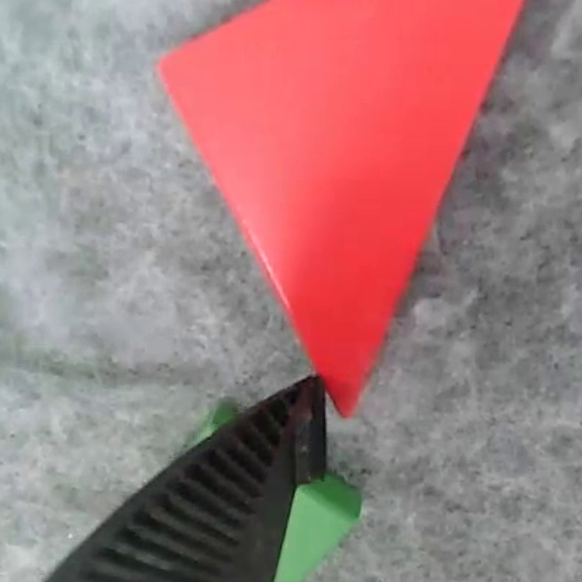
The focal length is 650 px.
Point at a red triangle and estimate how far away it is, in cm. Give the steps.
Pixel: (330, 103)
Edge pixels: (162, 64), (446, 182)
Apparent size = √((446 - 162)² + (182 - 64)²) = 308 px
True size ≈ 4.9 cm
Depth = focal length × true size / apparent size = 650 × 4.9 / 308 = 10.3 cm
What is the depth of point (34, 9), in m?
0.108
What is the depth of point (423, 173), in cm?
10.7
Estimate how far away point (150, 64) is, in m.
0.110
